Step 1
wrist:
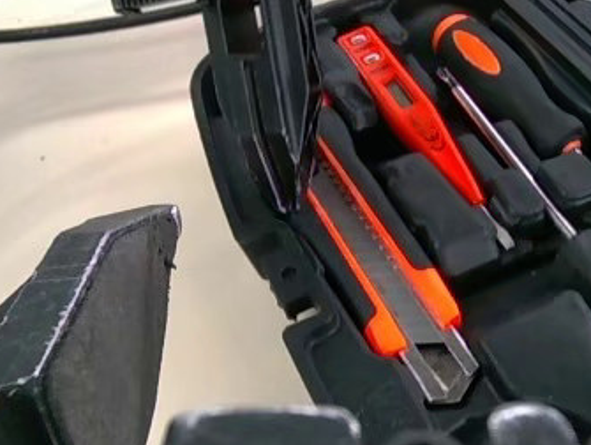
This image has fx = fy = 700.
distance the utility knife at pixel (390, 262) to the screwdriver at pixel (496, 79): 92 mm.
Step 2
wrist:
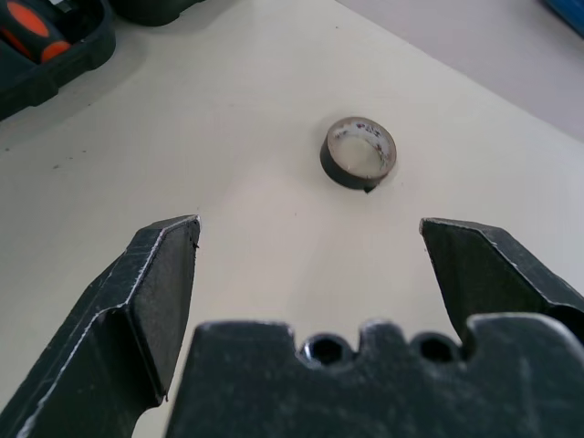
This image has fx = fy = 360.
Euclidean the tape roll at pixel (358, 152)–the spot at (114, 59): 184 mm.
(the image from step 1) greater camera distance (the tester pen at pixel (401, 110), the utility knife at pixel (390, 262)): The tester pen.
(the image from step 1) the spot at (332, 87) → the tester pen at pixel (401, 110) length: 31 mm.
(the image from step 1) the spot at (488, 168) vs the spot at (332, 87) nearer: The spot at (488, 168).
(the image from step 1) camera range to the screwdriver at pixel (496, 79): 259 mm.
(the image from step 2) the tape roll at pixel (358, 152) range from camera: 269 mm.
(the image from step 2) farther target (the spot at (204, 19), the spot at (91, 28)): The spot at (204, 19).
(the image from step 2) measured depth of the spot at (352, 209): 252 mm.
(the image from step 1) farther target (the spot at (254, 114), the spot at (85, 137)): The spot at (85, 137).
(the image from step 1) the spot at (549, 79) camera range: 258 mm.
